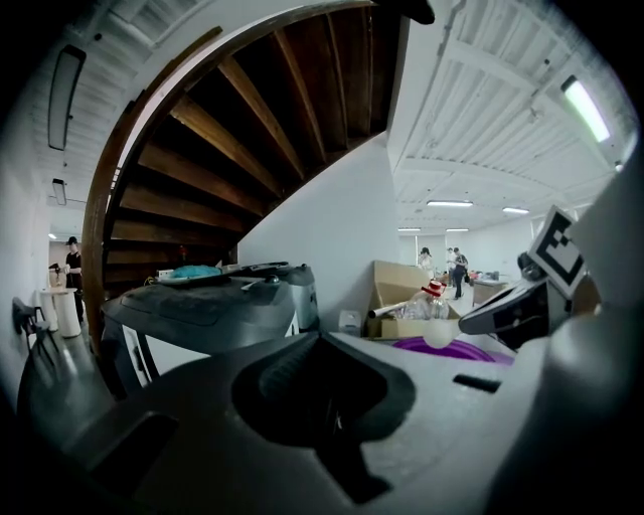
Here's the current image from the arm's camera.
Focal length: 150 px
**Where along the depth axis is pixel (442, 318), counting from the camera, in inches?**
It's roughly 25.8 in from the lens.

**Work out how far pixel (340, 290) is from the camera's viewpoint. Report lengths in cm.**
I'd estimate 143.6 cm.

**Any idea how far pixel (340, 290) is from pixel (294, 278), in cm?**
Close to 62.9 cm.

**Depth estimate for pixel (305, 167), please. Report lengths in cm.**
Pixel (305, 167) sits about 136.6 cm away.

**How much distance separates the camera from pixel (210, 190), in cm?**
83.1 cm, roughly.

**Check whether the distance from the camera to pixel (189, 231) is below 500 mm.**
No

